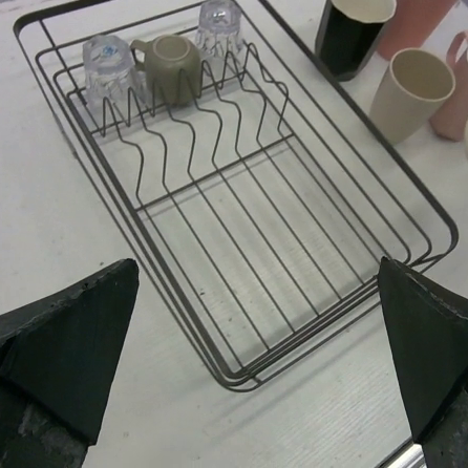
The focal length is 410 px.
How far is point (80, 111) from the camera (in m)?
0.48
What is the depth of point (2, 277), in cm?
39.1
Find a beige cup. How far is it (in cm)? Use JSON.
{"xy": [419, 82], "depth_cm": 50.1}
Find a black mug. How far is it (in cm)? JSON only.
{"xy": [358, 6], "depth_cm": 50.1}
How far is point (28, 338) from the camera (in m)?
0.09
